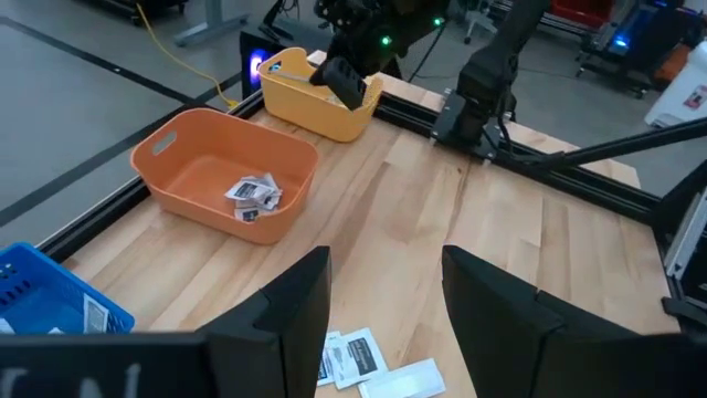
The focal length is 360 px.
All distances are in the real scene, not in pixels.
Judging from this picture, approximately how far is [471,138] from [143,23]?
2760mm

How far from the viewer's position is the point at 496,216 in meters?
0.570

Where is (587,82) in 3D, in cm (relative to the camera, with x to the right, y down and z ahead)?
(211.5, -109.7, 324.5)

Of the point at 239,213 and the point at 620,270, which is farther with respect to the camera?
the point at 620,270

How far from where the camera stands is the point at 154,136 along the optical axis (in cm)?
44.2

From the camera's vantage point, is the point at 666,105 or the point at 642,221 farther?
the point at 666,105

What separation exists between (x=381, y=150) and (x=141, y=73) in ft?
6.899

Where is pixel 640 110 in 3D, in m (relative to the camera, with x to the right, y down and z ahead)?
(2.437, -0.791, 3.037)

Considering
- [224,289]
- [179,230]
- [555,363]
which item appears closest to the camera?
[555,363]

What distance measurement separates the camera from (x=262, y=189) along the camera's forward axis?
490mm

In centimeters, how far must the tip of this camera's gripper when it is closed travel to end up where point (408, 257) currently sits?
38.1

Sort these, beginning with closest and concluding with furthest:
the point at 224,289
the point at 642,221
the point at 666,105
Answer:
the point at 224,289 → the point at 642,221 → the point at 666,105

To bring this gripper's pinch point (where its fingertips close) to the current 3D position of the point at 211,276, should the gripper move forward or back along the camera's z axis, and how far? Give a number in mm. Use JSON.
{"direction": "forward", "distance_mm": 301}

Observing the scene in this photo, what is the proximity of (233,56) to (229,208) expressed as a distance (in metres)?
2.306

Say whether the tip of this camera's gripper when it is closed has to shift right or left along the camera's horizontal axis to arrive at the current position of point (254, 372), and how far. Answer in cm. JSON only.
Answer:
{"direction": "left", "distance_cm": 2.4}

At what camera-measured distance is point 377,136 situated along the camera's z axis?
0.661 m

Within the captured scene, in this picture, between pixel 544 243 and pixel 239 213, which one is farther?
pixel 544 243

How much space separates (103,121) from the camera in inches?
69.66

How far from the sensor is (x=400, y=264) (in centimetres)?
47.1

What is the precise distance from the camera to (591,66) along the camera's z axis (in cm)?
325.3

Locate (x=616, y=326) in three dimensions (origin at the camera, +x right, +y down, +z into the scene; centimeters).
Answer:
(4.4, 2.1, 6.0)

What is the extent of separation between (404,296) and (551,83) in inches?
130.52

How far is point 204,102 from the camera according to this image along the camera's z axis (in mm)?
2039

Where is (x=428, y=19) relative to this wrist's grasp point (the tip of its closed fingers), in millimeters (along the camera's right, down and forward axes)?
(68, -218, 277)

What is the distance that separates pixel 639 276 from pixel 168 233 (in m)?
0.671

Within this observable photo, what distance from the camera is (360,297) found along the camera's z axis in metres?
0.427

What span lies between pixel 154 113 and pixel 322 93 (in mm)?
1570
